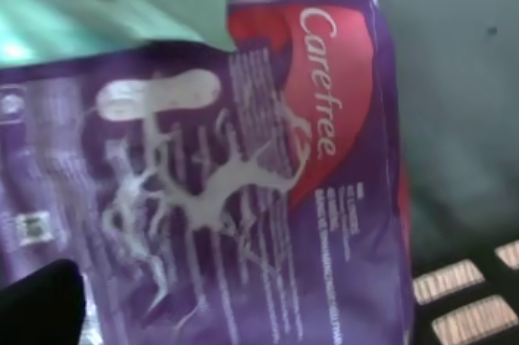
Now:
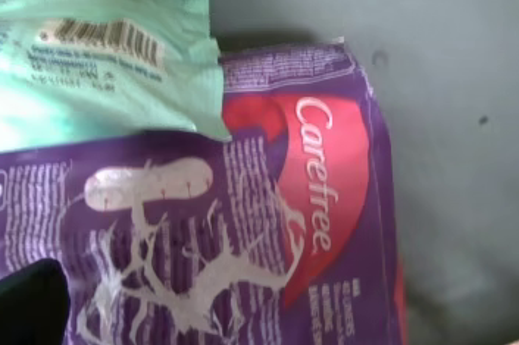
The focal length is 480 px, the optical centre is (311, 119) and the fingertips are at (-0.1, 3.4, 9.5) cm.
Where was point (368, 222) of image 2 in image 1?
[372, 129]
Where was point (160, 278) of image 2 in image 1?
[175, 182]
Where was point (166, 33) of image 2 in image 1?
out of view
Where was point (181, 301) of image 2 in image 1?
[195, 202]
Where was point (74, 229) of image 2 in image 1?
[91, 138]
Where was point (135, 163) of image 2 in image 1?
[144, 75]
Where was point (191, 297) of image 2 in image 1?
[204, 199]
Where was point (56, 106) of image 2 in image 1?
[61, 19]
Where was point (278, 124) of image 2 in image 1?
[282, 34]
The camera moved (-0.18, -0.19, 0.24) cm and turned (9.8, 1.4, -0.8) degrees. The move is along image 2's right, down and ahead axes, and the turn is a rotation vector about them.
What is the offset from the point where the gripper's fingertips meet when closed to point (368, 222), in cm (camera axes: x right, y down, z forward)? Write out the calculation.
Match in image 1: (372, 129)
Lens distortion: small
With the camera's turn undone = (372, 129) rotated by (-9.8, -1.4, 0.8) degrees = (360, 213)
Parallax in y = 213 - 222 = -9 px, too small to triangulate
Estimated depth ~ 12.1 cm
Right of the camera = (x - centre x) * depth / focal length = (368 - 311) * 12.1 / 480 = 1.4 cm
Down from the camera = (y - centre y) * depth / focal length = (222 - 119) * 12.1 / 480 = 2.6 cm
From the fingertips = (right, down, depth) - fingertips = (1.4, 2.6, 12.1) - (-0.1, 3.4, 9.5) = (1.5, -0.8, 2.6) cm
Between the fingers? no
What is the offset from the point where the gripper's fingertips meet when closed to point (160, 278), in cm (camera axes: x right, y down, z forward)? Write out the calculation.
Match in image 1: (175, 182)
Lens distortion: small
With the camera's turn undone = (175, 182) rotated by (-9.8, -1.4, 0.8) degrees = (155, 267)
Parallax in y = 267 - 278 = -11 px
Pixels from centre = 267 - 119 = 148 px
Depth = (focal length * move down - pixels from centre * move ahead) / parallax = (480 * (-0.19) - 148 * 0.24) / (-11) = (-91.2 - 35.52) / (-11) = -126.72 / (-11) = 11.5 cm
Right of the camera = (x - centre x) * depth / focal length = (160 - 311) * 11.5 / 480 = -3.6 cm
Down from the camera = (y - centre y) * depth / focal length = (278 - 119) * 11.5 / 480 = 3.8 cm
From the fingertips = (right, down, depth) - fingertips = (-3.6, 3.8, 11.5) - (-0.1, 3.4, 9.5) = (-3.5, 0.4, 2.0) cm
Between the fingers? no
